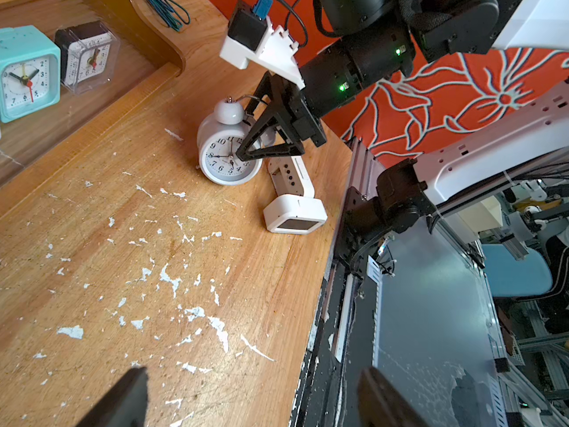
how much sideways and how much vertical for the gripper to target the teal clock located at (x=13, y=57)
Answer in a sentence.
Adjust 18.6 cm to the left and 8.5 cm up.
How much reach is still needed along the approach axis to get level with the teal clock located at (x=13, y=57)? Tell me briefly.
Approx. 19.9 cm.
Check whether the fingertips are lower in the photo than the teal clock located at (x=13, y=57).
Yes.
